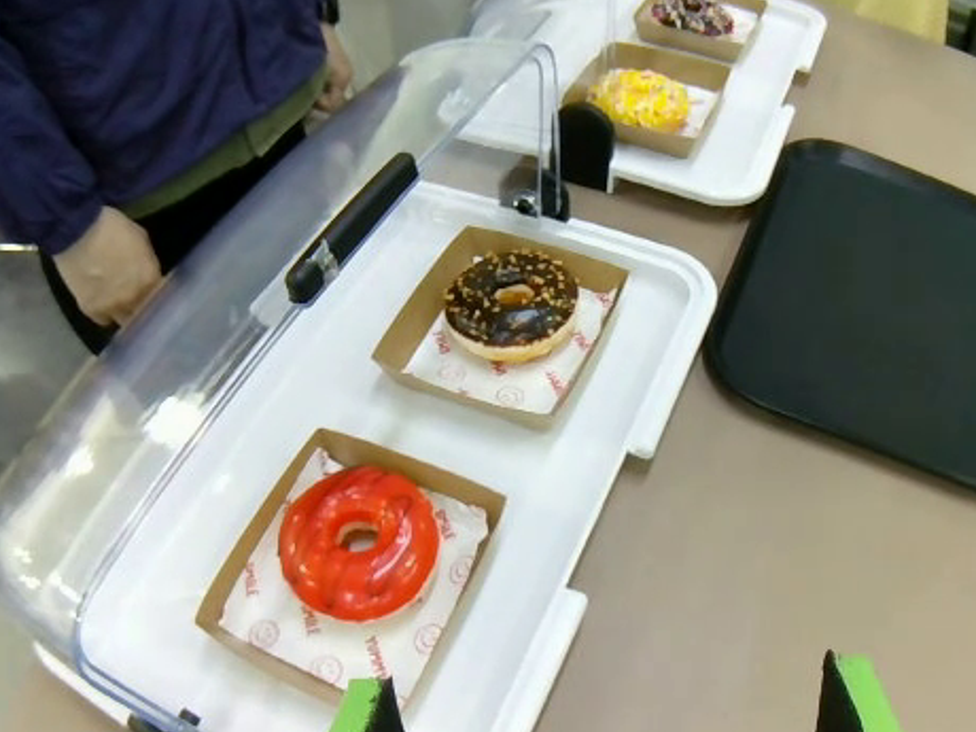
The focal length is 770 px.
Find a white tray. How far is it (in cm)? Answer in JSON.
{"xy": [478, 701], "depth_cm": 39.6}
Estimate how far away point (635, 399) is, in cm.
50.6
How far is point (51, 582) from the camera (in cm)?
24.5
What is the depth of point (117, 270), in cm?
62.4
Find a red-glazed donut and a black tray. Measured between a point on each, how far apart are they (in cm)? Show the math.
Red-glazed donut: pixel (346, 584), depth ≈ 39.9 cm
Black tray: pixel (875, 323), depth ≈ 55.6 cm
Gap in the image plane ≈ 39.9 cm
Depth gap = 55.6 - 39.9 = 15.7 cm
Total distance = sqrt(gap in the image plane^2 + depth gap^2) = sqrt(39.9^2 + 15.7^2) = 42.9 cm
